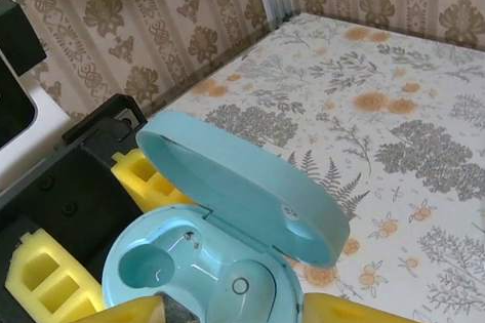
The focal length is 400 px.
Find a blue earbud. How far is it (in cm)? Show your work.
Location: (241, 311)
Opposite edges: (212, 295), (270, 314)
Size in the image = √((270 − 212)² + (314 − 295)²) = 61 px
True size ≈ 1.5 cm
Depth = focal length × true size / size in the image = 400 × 1.5 / 61 = 9.8 cm
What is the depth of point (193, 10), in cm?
71.9
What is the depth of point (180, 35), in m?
0.725
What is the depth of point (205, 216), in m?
0.117
